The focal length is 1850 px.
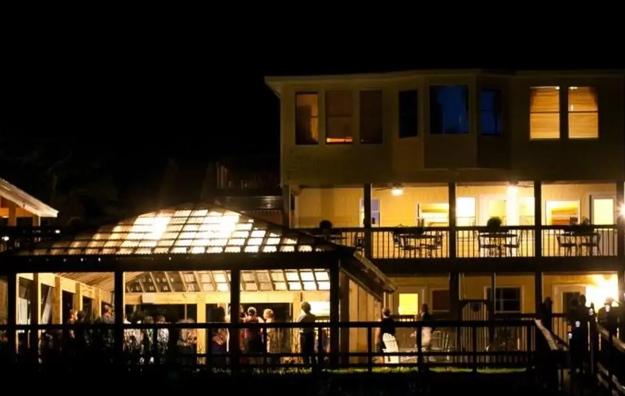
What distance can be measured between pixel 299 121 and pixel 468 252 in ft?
19.8

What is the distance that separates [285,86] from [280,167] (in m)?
3.30

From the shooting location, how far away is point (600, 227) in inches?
1880

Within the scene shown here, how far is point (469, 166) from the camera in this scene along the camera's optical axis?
49483mm

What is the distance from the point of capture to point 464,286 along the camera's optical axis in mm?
51516

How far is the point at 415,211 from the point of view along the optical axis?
51440mm

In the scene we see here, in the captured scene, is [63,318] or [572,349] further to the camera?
[63,318]

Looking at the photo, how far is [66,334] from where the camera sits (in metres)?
33.0

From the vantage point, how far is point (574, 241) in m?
48.4

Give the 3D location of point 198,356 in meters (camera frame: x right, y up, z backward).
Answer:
(-2.17, -3.03, -35.21)

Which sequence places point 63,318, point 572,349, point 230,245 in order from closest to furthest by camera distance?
1. point 572,349
2. point 230,245
3. point 63,318

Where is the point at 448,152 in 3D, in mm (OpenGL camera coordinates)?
(3608, 1196, -49576)

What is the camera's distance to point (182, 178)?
3081 inches

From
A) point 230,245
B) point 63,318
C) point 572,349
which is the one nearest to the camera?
point 572,349

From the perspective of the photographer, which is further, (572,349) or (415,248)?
(415,248)

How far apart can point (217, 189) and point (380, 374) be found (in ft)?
62.4

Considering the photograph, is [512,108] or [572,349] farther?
[512,108]

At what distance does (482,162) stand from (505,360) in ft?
38.5

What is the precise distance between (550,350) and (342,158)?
15041mm

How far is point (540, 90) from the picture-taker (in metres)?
50.7

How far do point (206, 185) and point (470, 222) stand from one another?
9.11m

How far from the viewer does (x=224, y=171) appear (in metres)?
55.6

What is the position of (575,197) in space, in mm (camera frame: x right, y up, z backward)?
(7249, 16, -51810)
